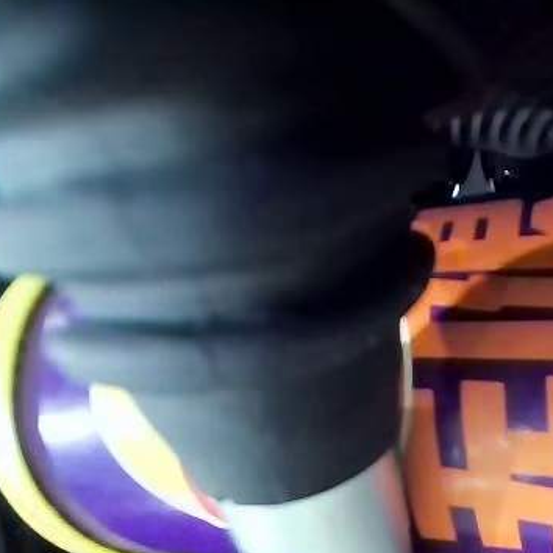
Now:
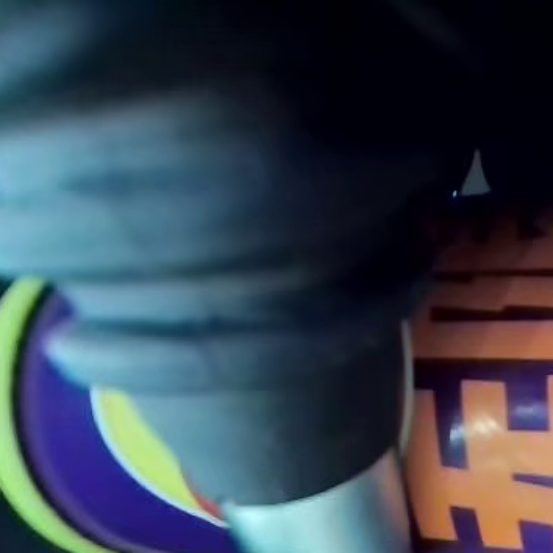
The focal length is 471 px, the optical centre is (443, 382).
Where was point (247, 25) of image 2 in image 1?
on the gripper
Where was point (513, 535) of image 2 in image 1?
moved
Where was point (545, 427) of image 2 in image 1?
moved
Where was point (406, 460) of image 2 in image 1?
on the gripper
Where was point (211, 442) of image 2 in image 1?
on the gripper
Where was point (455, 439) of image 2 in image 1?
moved
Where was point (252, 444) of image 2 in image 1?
on the gripper
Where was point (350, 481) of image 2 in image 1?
on the gripper
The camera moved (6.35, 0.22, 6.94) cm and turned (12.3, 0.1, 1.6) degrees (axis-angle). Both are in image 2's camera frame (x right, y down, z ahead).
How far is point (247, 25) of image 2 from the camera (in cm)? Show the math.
In image 1: it moves with the camera, so can't triangulate
Estimated depth ≈ 4.0 cm
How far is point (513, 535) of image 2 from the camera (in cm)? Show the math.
In image 1: it moved, so can't triangulate
Estimated depth ≈ 8.1 cm
